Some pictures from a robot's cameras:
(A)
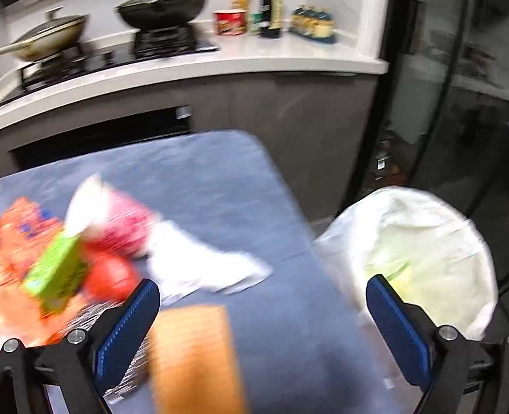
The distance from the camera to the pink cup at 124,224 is 0.23 m.
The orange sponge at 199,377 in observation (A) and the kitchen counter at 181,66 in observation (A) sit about 0.65 m from each other.
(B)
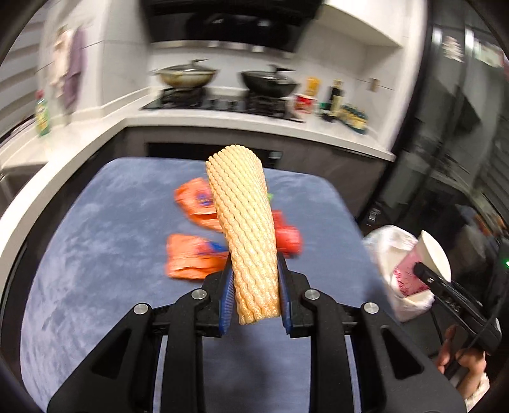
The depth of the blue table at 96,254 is 0.25 m.
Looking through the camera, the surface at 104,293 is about 0.21 m away.
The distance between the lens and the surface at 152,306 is 0.22 m.
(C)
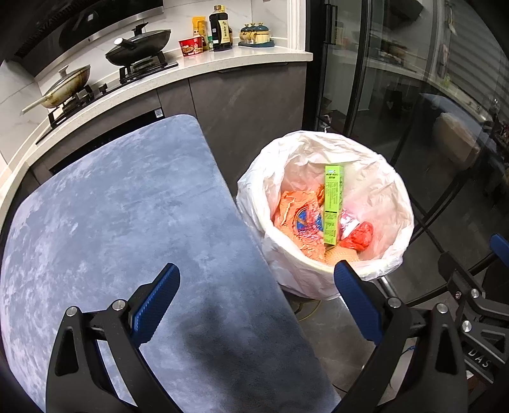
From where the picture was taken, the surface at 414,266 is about 0.60 m away.
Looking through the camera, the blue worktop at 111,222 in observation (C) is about 0.22 m away.
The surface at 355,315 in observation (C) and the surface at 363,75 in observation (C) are 0.76 m apart.
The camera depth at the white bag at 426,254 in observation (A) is 0.40 m.
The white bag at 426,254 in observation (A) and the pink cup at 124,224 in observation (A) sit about 0.46 m from each other.
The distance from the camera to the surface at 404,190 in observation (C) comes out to 0.25 m.
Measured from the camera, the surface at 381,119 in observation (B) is 0.90 m away.
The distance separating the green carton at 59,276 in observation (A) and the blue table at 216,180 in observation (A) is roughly 0.24 m.
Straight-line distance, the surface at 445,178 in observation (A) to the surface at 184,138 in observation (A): 0.76 m.
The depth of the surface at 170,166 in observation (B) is 0.49 m.
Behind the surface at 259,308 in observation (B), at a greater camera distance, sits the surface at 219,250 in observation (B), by 0.22 m.
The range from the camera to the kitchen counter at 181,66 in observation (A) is 0.59 m.
